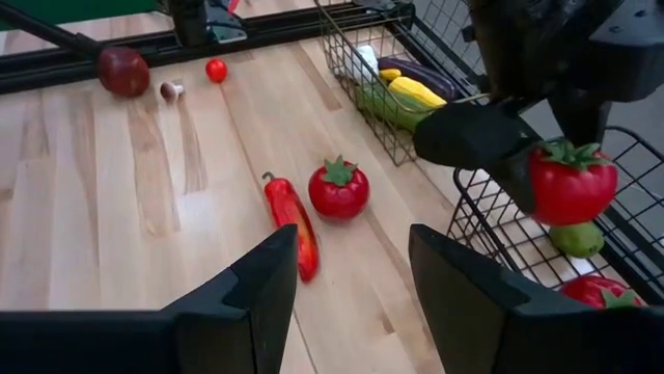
Q1. The tomato at (337, 182): how far in front of the fingers, along the direction the hand points in centimetres?
A1. 24.5 cm

Q2. How far to go forward till I'm level with the green cucumber at (375, 100) in centimetres?
A2. 40.5 cm

Q3. Figure out whether the green cucumber at (375, 100) lies left or right of the hand.
A3. right

Q4. How far from the camera would you say the long red pepper at (288, 213) is in centimetres?
A4. 37.0 cm

Q5. Identify whether the long red pepper at (288, 213) is left or right of the gripper in the image.
A5. left

